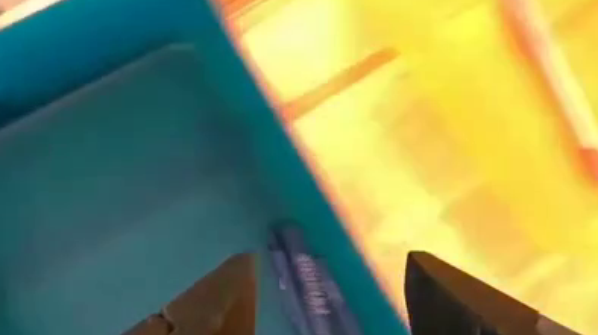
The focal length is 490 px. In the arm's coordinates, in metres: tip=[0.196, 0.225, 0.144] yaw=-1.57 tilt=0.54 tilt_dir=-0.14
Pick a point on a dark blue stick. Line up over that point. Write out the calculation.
Dark blue stick: at (310, 311)
Going straight down, the gripper lands at: (292, 280)
Error right in the image ≈ 0.009 m
Error up in the image ≈ -0.016 m
Image right, in the arm's axes = (cos(yaw), sin(yaw)) = (cos(-1.57), sin(-1.57)) = (0.001, -1.000)
Image up, in the arm's axes = (-sin(yaw), cos(yaw)) = (1.000, 0.001)
Move = error right × image right + error up × image up = 0.009 × (0.001, -1.000) + (-0.016) × (1.000, 0.001) = (-0.016, -0.009) m
New position = tip + move = (0.196, 0.225) + (-0.016, -0.009) = (0.180, 0.216) m
Distance to move = √((-0.016)² + (-0.009)²) = 0.018 m
Lined up to begin with (within 0.02 m)? 0.018 < 0.02, so yes
